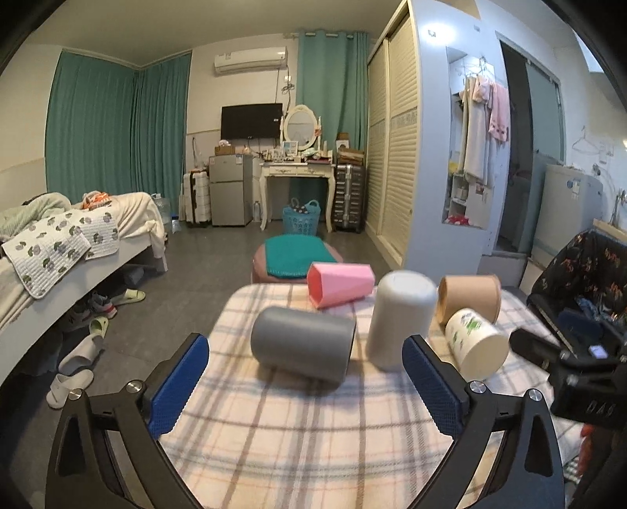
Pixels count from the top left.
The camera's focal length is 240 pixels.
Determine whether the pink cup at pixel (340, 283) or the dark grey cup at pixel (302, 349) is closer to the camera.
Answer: The dark grey cup
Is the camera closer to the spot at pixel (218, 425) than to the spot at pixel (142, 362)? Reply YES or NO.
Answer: YES
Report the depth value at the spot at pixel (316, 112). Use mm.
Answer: 2324 mm
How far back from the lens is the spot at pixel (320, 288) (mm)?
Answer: 348 mm
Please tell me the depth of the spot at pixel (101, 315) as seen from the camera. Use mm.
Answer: 969 mm
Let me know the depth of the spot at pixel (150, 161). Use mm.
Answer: 2703 mm
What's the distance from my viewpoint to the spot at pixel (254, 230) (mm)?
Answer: 2505 mm
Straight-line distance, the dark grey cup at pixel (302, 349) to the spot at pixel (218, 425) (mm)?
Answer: 113 mm
